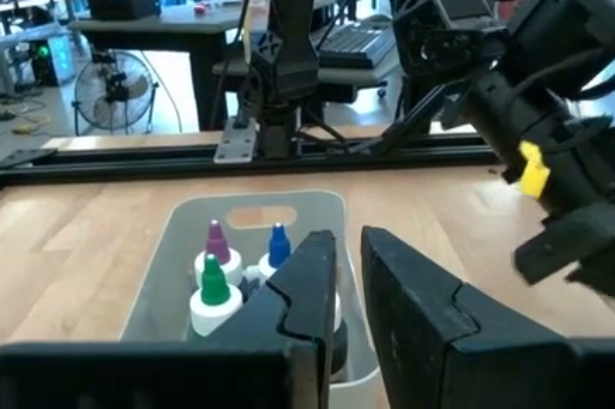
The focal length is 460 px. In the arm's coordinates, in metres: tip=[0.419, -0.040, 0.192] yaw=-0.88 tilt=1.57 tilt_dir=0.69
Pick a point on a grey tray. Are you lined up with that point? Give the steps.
Grey tray: pixel (158, 319)
Where the gripper would land if lowered vertically: below the picture
Gap right in the picture ~ -0.104 m
Gap up in the picture ~ 0.136 m
Picture right, in the arm's axes = (cos(yaw), sin(yaw)) = (cos(-0.88), sin(-0.88)) = (0.637, -0.771)
Picture up, in the arm's axes = (-sin(yaw), cos(yaw)) = (0.771, 0.637)
Move = gap right * picture right + gap up * picture up = -0.104 * (0.637, -0.771) + 0.136 * (0.771, 0.637) = (0.039, 0.167) m
New position = tip + move = (0.419, -0.040) + (0.039, 0.167) = (0.458, 0.127) m
Length of the move = sqrt(0.039**2 + 0.167**2) = 0.171 m
Lined up (within 0.02 m)? 0.171 >= 0.02, so no
